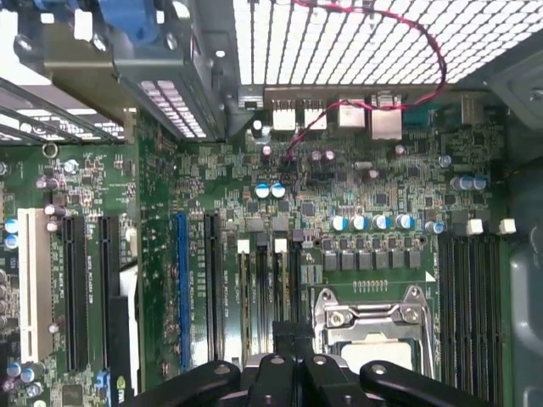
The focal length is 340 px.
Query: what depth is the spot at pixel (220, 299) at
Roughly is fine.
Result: 201 mm
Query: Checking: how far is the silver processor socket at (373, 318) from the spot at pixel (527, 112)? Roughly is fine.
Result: 135 mm
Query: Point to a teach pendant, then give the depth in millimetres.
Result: not in frame
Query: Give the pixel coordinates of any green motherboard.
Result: (339, 186)
